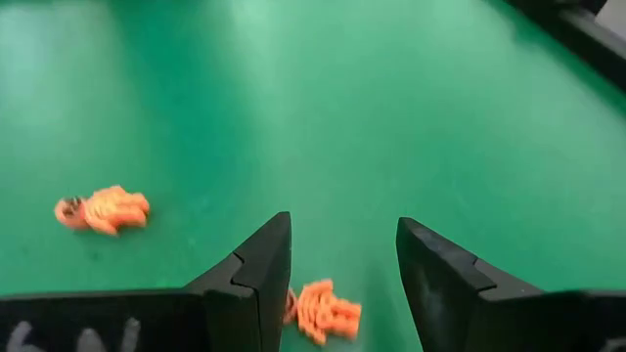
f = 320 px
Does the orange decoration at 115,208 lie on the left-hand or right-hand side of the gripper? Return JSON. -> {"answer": "left"}
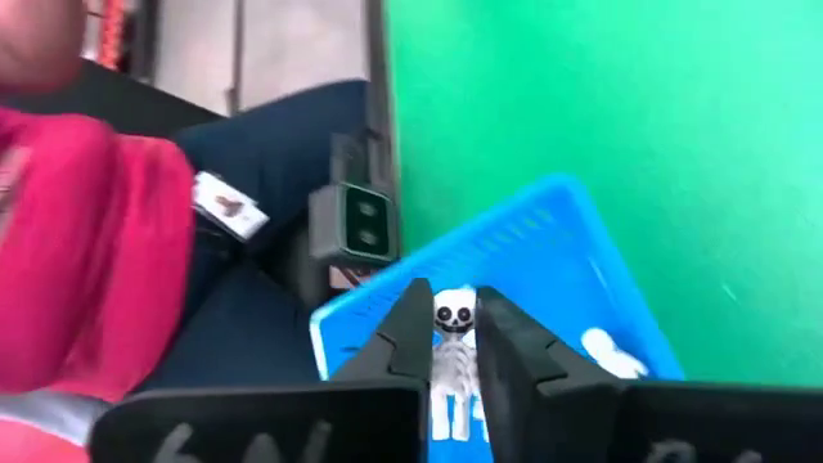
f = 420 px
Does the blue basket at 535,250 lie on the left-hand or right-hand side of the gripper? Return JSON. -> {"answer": "right"}
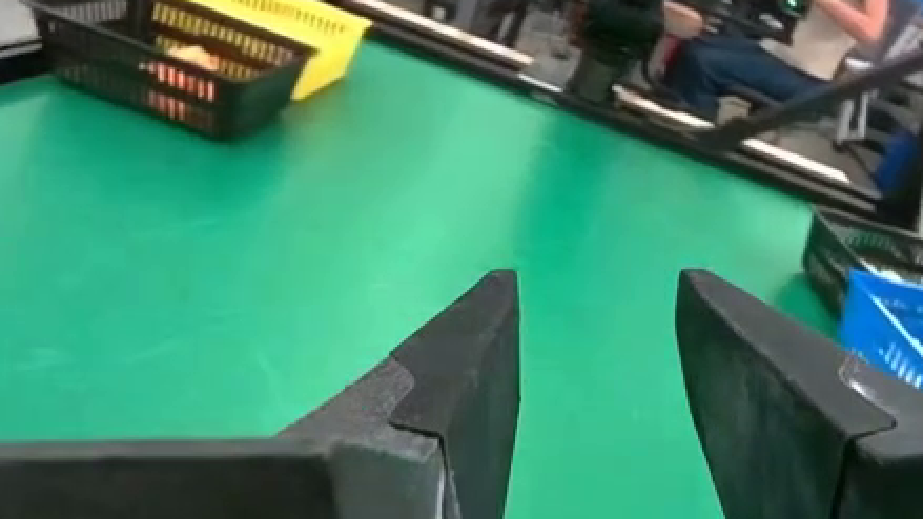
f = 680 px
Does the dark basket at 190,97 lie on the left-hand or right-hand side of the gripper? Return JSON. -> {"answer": "left"}
